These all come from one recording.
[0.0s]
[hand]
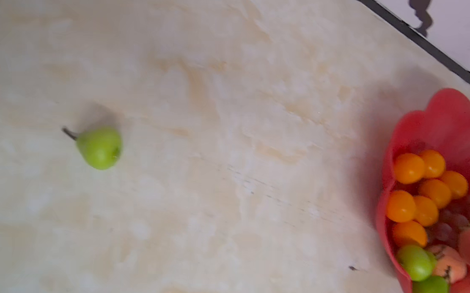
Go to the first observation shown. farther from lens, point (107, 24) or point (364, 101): point (364, 101)
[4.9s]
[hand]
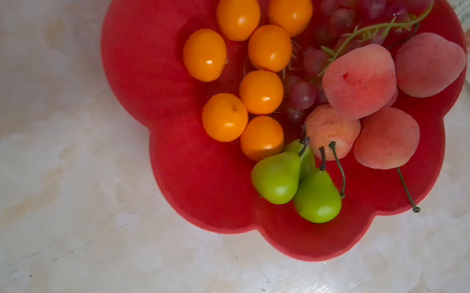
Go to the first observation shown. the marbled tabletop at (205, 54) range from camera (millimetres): 274
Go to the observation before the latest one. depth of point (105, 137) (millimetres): 201
